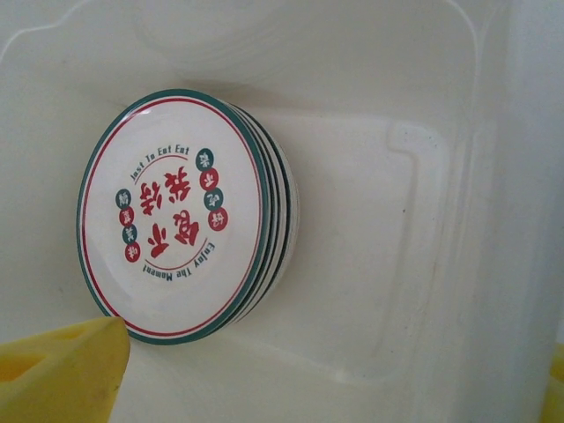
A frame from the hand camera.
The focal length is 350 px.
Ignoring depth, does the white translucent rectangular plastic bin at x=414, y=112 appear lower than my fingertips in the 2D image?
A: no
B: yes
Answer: A
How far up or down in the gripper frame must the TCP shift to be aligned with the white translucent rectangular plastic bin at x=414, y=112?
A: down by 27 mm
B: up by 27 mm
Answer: B
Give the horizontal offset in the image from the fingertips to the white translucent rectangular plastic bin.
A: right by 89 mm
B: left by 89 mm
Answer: A
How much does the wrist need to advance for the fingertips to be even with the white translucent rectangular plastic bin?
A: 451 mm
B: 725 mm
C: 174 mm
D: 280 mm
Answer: C
